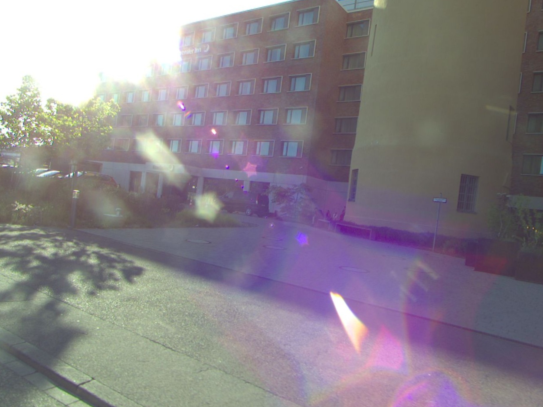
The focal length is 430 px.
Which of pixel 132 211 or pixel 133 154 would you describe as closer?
pixel 132 211

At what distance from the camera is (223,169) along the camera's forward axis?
4495 cm

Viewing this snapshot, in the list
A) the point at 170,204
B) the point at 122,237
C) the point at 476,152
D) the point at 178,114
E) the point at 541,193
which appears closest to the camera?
the point at 122,237

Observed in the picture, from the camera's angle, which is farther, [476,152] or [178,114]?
[178,114]

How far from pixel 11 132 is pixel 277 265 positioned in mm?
18311

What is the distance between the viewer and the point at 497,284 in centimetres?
1110

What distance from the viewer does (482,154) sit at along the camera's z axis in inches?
877

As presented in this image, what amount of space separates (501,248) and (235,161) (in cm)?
3334

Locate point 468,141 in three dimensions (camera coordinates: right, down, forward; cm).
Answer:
(999, -302, 2220)

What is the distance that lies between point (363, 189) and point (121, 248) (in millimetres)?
17339

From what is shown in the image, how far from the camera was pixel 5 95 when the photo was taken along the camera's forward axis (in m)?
21.0

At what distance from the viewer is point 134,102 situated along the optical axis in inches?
2144

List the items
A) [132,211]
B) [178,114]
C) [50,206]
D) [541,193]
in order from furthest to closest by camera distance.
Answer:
[178,114] > [541,193] > [132,211] > [50,206]

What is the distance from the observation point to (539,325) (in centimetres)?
726

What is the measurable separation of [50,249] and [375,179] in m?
18.7

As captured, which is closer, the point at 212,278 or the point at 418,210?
the point at 212,278

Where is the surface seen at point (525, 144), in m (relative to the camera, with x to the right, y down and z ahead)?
(19.18, -4.28, 33.12)

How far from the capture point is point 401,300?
8146mm

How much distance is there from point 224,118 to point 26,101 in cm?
2572

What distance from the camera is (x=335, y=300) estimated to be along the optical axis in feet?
24.5

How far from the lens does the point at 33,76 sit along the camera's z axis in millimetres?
22325

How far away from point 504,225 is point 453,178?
7.81m

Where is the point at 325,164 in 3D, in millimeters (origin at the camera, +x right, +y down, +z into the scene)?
(5142, -3657, 41554)
